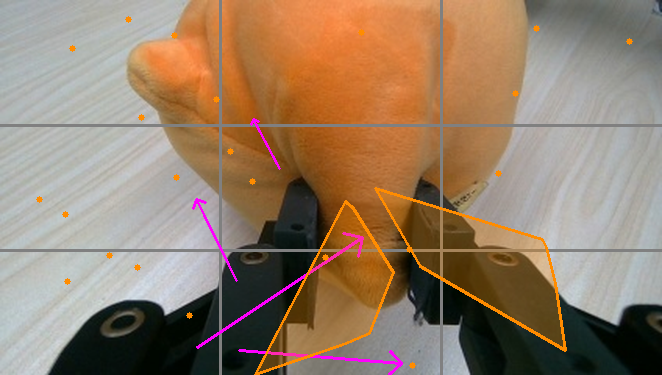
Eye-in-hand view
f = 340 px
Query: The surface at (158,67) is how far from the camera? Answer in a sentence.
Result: The surface at (158,67) sits about 9.0 cm away.
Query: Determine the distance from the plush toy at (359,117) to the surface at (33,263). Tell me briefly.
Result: 16.0 cm or so.
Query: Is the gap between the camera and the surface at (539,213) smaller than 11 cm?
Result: no
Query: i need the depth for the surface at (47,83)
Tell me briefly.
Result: Looks like 21.5 cm.
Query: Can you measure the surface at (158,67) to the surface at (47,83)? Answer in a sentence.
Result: That's roughly 18.7 cm.
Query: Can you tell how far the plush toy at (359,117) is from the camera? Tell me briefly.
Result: Approximately 7.8 cm.
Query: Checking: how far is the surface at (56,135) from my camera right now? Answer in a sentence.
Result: The surface at (56,135) sits about 19.0 cm away.
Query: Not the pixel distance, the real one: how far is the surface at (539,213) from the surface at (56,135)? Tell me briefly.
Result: Best guess: 26.3 cm.
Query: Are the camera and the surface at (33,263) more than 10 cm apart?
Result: yes
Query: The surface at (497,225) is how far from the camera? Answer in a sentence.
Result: That's 16.3 cm.
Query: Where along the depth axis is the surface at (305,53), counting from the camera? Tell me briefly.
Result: Somewhere near 8.9 cm.
